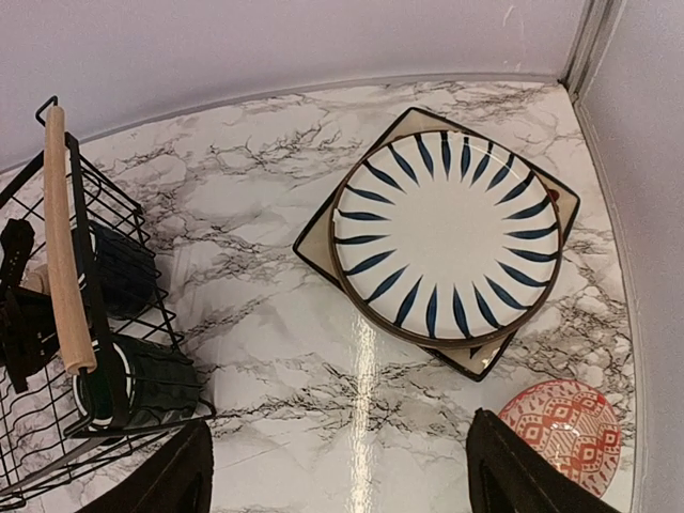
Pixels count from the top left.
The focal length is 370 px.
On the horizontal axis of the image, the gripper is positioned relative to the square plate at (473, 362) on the left.
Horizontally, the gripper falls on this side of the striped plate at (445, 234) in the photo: left
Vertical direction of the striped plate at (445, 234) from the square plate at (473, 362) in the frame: up
